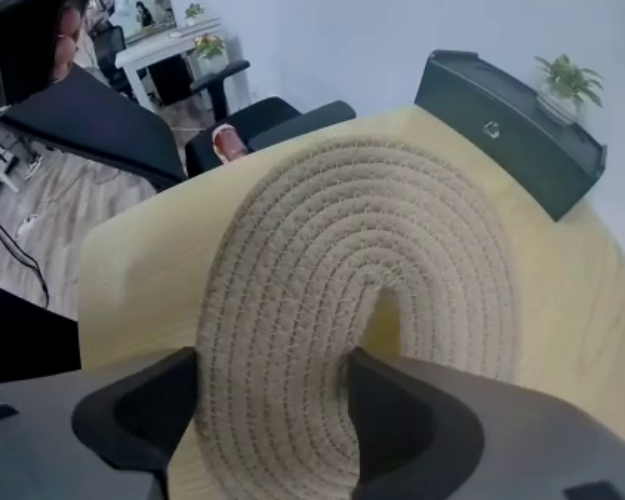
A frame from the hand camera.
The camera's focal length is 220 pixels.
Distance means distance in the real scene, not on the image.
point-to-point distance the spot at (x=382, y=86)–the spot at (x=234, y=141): 43.5 cm
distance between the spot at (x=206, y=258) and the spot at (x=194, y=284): 2.4 cm
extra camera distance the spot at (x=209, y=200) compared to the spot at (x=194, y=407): 12.5 cm
